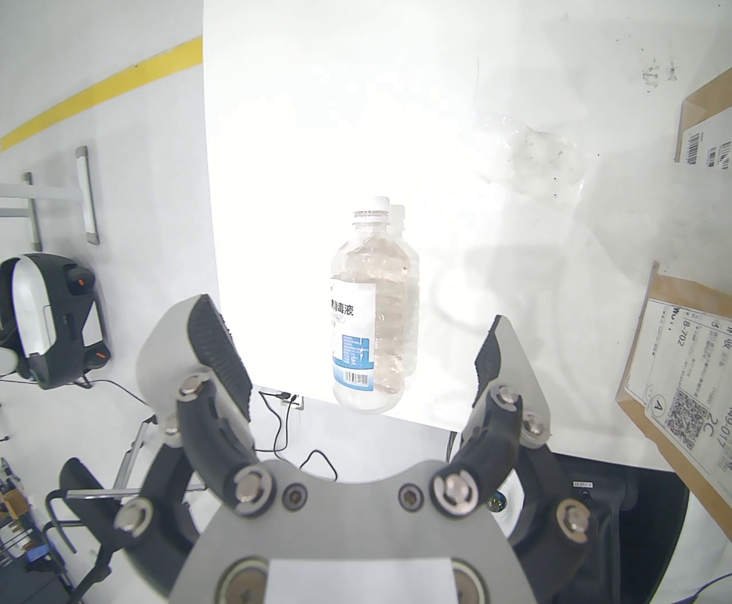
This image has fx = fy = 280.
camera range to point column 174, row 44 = 96.9 cm
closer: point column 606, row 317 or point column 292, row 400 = point column 606, row 317
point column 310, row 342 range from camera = 30.9 cm
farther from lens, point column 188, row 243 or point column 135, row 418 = point column 135, row 418
